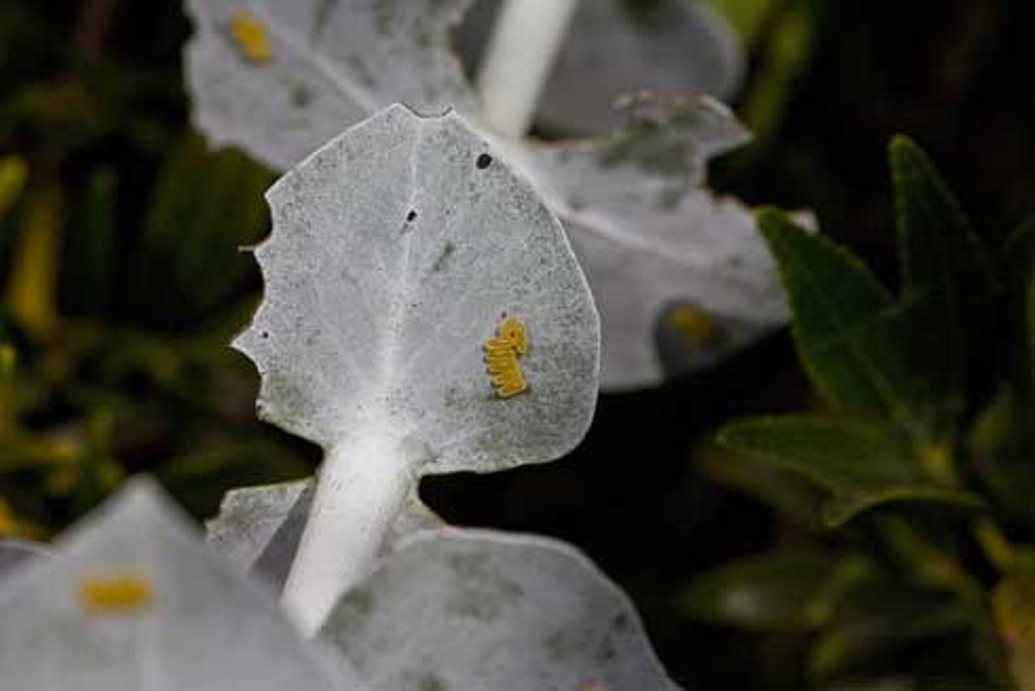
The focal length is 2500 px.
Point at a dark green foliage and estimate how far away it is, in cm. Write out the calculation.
Position in the image: (843, 461)
Opposite edges: (727, 427), (979, 501)
Size in pixels = √((979 − 727)² + (501 − 427)²) = 263 px
Actual size ≈ 2.9 cm
Distance = focal length × actual size ÷ size in pixels = 2500 × 2.9 ÷ 263 = 27.6 cm
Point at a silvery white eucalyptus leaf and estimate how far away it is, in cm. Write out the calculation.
Position in the image: (412, 330)
Opposite edges: (311, 626), (450, 115)
Size in pixels = √((450 − 311)² + (626 − 115)²) = 530 px
Actual size ≈ 4.8 cm
Distance = focal length × actual size ÷ size in pixels = 2500 × 4.8 ÷ 530 = 22.6 cm
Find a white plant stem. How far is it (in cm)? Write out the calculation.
Position in the image: (347, 525)
Opposite edges: (298, 626), (389, 438)
Size in pixels = √((389 − 298)² + (626 − 438)²) = 209 px
Actual size ≈ 1.9 cm
Distance = focal length × actual size ÷ size in pixels = 2500 × 1.9 ÷ 209 = 22.7 cm
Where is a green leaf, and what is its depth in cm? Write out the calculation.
Position in the image: (941, 267)
Opposite edges: (911, 140), (962, 408)
Size in pixels = √((962 − 911)² + (408 − 140)²) = 273 px
Actual size ≈ 3.0 cm
Distance = focal length × actual size ÷ size in pixels = 2500 × 3.0 ÷ 273 = 27.5 cm
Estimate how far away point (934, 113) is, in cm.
36.5
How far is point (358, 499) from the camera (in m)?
0.224
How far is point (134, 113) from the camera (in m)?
0.337
